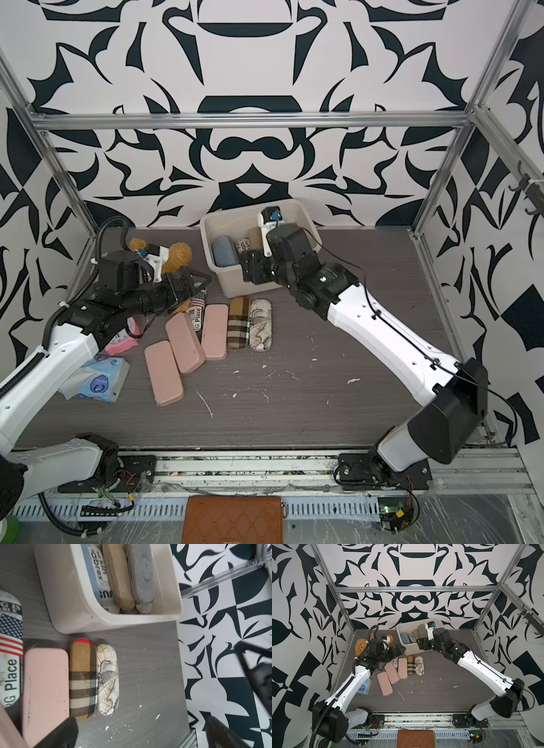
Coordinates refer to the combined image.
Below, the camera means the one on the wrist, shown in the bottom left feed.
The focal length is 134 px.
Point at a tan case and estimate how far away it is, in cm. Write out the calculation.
Position in the image: (118, 575)
Edges: (107, 575), (128, 570)
Apparent size = sqrt((128 - 107)^2 + (575 - 570)^2) = 22 px
True size ≈ 4.8 cm
Distance from the camera = focal length * true size / apparent size = 134 * 4.8 / 22 = 29.2 cm
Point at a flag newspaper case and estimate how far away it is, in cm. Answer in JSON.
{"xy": [3, 641], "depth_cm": 19.0}
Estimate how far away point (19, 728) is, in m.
0.212
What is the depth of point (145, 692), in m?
0.485
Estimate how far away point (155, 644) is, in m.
0.588
